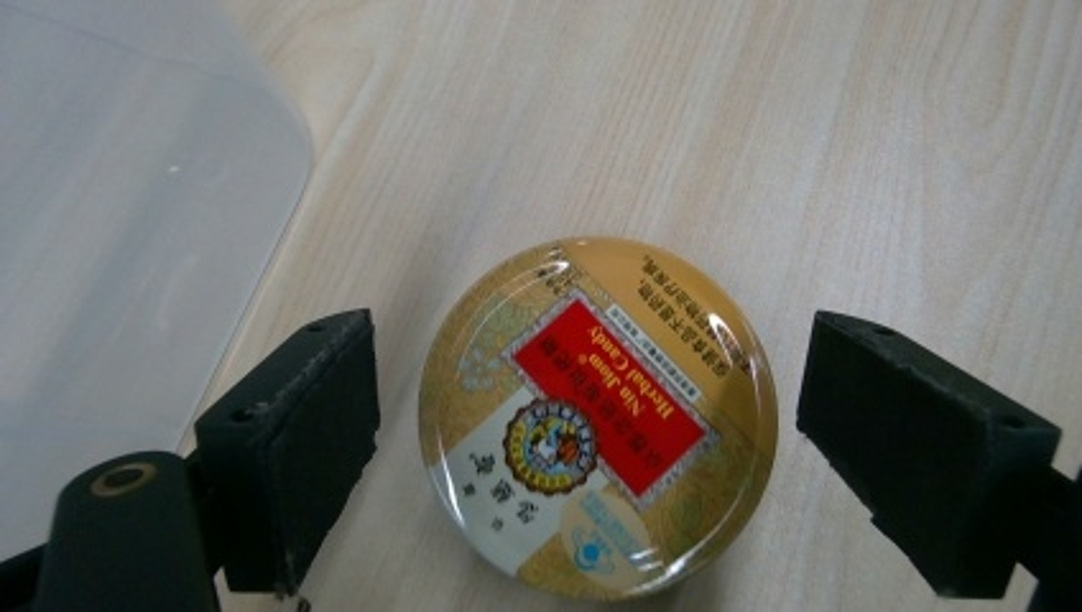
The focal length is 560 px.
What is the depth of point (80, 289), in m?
0.14
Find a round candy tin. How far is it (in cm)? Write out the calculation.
Location: (598, 406)
Edge pixels: (510, 259), (685, 573)
Size in pixels = sqrt((685 - 510)**2 + (573 - 259)**2) = 359 px
Real size ~ 6.9 cm
Distance = focal length * real size / size in pixels = 560 * 6.9 / 359 = 10.8 cm
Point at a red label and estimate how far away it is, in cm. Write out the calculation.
Location: (588, 373)
Edge pixels: (545, 329), (672, 465)
Size in pixels = sqrt((672 - 545)**2 + (465 - 329)**2) = 186 px
Real size ~ 3.6 cm
Distance = focal length * real size / size in pixels = 560 * 3.6 / 186 = 10.8 cm
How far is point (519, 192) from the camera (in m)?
0.14
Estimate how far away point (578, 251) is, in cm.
11.6
